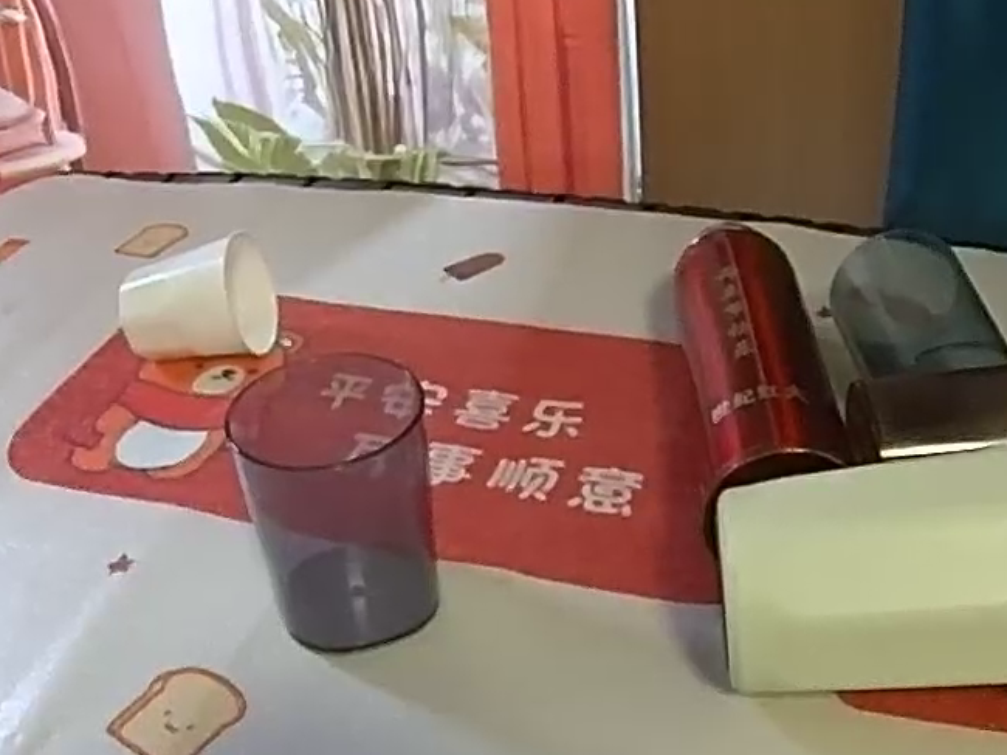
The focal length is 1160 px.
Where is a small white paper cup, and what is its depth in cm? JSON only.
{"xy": [205, 299], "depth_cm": 56.8}
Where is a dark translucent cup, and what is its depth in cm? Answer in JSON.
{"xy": [333, 461], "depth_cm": 37.9}
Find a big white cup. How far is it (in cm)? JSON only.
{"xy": [970, 565], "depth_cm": 32.9}
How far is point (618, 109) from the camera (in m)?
0.879
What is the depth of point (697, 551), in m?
0.450
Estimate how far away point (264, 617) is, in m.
0.451
